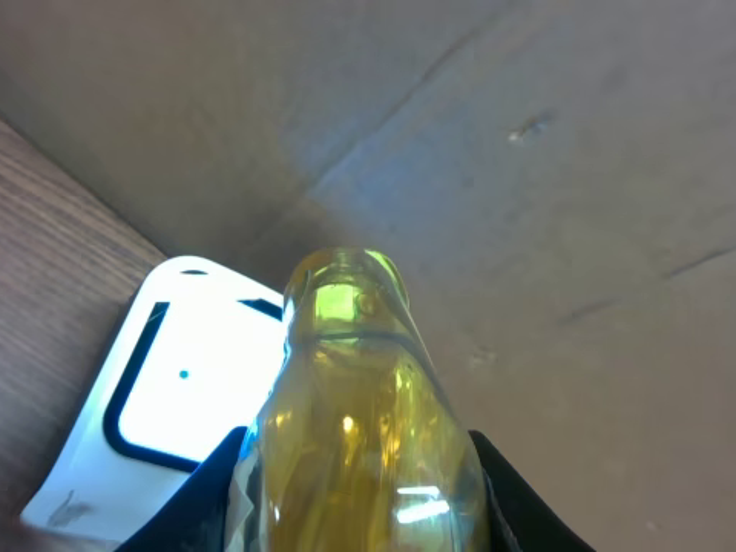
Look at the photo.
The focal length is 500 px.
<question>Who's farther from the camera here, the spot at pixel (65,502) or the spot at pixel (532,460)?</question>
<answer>the spot at pixel (532,460)</answer>
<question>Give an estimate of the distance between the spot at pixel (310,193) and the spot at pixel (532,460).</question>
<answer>approximately 0.244 metres</answer>
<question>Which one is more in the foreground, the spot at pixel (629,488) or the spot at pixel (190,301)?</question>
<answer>the spot at pixel (190,301)</answer>
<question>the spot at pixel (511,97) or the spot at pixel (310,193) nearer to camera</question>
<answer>the spot at pixel (511,97)</answer>
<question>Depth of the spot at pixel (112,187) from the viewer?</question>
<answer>approximately 0.319 metres</answer>
